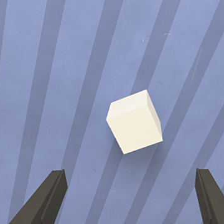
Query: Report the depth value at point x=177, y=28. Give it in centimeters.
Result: The depth is 16 cm.
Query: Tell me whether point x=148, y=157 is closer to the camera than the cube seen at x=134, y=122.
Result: No
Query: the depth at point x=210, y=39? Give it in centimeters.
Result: Depth: 16 cm.
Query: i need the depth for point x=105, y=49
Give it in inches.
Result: Point x=105, y=49 sits about 7 in away.
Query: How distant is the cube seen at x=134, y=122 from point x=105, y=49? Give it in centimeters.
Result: About 5 cm, straight-line.
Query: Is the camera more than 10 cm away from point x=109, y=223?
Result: Yes
